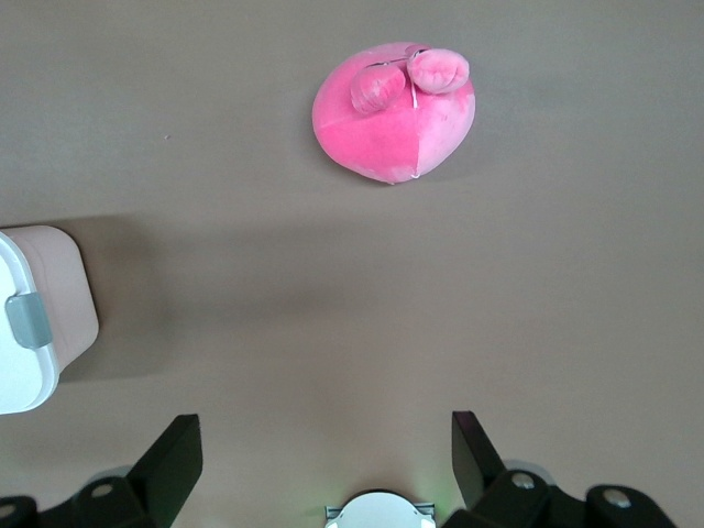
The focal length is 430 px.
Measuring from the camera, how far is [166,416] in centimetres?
69.4

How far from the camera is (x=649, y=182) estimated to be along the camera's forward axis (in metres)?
0.567

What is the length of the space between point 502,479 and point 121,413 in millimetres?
750

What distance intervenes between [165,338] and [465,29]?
60.9 centimetres

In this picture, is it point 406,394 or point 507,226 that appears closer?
point 507,226

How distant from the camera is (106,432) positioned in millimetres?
709

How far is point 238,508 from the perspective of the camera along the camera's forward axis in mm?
739

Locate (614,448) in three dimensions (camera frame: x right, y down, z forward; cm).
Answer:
(41.7, 29.3, 67.7)

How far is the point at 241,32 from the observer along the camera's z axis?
54.0cm

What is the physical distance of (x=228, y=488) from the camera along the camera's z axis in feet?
2.391

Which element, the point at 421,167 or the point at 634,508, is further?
the point at 421,167

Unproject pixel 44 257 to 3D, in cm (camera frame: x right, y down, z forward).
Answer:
(-38.5, -1.0, 52.4)

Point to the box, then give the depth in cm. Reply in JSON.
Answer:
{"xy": [44, 320], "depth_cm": 49.8}

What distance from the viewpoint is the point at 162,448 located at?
0.124m

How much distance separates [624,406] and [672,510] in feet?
0.730

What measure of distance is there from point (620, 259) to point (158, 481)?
0.647 m

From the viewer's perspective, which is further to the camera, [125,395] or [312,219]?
[125,395]

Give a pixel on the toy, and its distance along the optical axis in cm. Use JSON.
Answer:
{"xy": [395, 116], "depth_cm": 42.3}

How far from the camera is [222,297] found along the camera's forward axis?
2.085ft
